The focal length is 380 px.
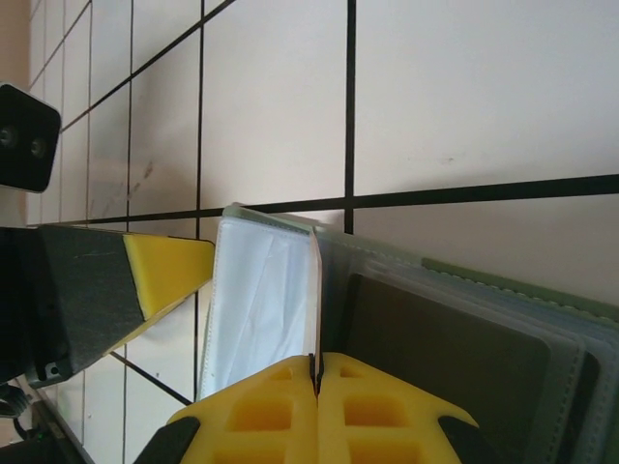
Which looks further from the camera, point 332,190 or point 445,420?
point 332,190

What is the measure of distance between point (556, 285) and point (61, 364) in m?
0.175

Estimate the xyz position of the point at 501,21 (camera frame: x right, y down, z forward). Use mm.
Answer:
(47, -52, 92)

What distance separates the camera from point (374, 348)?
116mm

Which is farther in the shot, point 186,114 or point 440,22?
point 186,114

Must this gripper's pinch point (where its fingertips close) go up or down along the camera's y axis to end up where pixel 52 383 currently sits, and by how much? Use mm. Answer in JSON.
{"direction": "down", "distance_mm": 26}

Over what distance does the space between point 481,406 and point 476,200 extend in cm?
5.1

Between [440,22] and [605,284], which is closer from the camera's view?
[605,284]

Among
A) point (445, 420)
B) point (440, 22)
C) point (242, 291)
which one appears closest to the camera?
point (445, 420)

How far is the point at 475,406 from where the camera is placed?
94 mm

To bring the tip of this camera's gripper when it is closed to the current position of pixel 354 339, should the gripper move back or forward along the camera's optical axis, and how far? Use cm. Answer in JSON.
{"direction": "forward", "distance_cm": 2.8}

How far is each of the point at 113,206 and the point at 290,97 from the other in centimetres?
20.3

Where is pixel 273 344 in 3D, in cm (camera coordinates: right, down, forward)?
(-1.4, 4.3, 15.1)

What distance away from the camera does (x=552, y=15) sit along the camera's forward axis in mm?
85

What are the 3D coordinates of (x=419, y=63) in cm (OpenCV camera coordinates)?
(3.1, -4.9, 10.8)

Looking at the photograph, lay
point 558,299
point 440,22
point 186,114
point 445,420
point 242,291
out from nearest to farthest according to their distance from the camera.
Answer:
point 445,420, point 558,299, point 440,22, point 242,291, point 186,114

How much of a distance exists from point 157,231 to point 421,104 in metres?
0.179

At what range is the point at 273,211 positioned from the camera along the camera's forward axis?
154 millimetres

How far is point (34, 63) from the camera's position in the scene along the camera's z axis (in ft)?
1.732

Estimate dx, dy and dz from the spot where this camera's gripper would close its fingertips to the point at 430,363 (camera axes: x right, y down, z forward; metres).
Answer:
(0.031, 0.000, 0.010)

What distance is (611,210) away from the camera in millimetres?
77

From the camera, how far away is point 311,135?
13.8cm

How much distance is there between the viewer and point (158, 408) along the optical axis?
8.94 inches

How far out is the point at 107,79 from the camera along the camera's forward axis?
305mm

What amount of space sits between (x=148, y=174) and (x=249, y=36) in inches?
4.62

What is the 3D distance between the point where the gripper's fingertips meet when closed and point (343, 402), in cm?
2.5

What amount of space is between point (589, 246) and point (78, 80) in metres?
0.428
